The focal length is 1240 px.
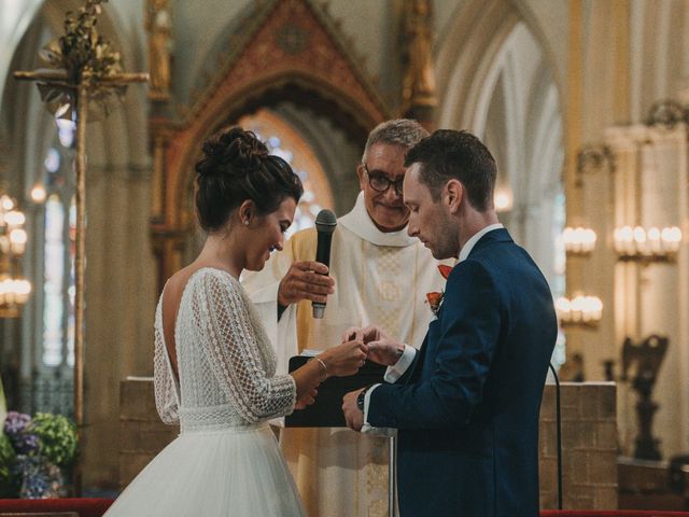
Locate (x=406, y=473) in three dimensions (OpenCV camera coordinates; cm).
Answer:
(17, 59, 340)

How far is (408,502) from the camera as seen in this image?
340 cm

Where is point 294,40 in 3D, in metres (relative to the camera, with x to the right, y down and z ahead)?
(-0.63, -2.76, 15.71)

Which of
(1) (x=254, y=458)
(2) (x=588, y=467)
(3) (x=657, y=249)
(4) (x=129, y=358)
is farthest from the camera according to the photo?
(4) (x=129, y=358)

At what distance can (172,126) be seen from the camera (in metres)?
14.9

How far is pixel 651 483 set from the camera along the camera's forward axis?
1288 cm

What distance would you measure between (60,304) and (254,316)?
1874 centimetres

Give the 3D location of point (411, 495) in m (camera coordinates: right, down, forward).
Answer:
(0.18, 0.65, 3.39)

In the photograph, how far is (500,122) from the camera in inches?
906

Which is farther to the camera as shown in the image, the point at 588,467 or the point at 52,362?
the point at 52,362

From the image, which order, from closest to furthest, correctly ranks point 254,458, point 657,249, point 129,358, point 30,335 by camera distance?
point 254,458 < point 657,249 < point 129,358 < point 30,335

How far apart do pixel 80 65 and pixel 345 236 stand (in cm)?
248

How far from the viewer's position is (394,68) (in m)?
16.4

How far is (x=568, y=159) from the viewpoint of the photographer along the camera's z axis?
15.7 meters

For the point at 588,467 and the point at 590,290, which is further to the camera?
the point at 590,290

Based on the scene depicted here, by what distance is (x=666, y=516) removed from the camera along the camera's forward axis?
15.6ft

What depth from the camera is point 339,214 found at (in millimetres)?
21469

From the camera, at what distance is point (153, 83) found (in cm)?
1490

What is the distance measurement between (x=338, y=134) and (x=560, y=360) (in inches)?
238

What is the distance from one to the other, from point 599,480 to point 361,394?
3113mm

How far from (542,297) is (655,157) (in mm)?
12209

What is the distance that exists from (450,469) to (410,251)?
1.69 m

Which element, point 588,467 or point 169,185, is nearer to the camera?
point 588,467
